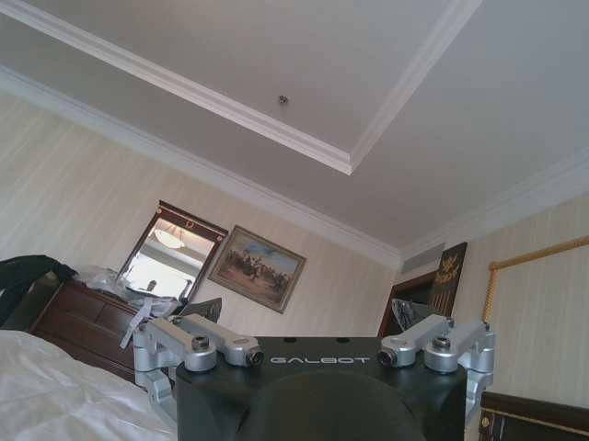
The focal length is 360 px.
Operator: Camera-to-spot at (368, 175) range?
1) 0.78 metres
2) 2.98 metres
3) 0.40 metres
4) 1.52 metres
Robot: 2)
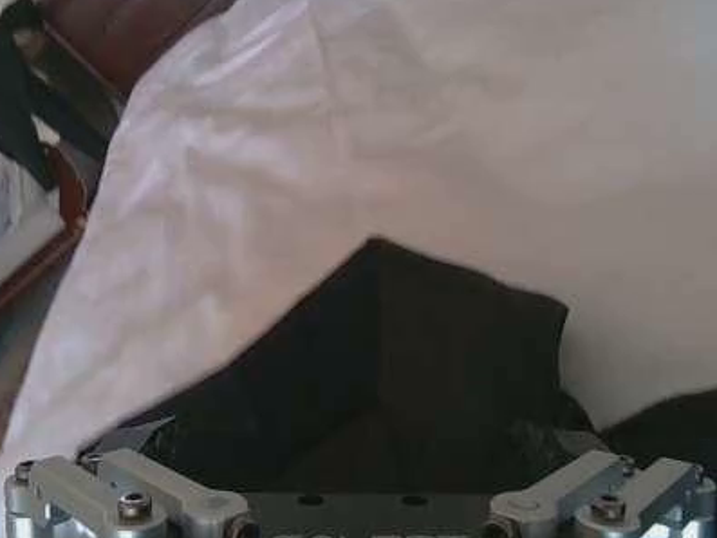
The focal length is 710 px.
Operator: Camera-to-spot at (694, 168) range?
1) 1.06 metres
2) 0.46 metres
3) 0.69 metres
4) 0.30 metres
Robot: 4)
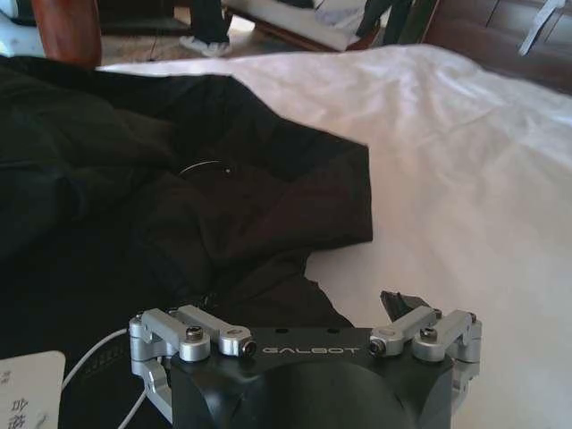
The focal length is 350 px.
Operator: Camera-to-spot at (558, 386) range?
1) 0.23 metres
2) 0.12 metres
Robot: 1)
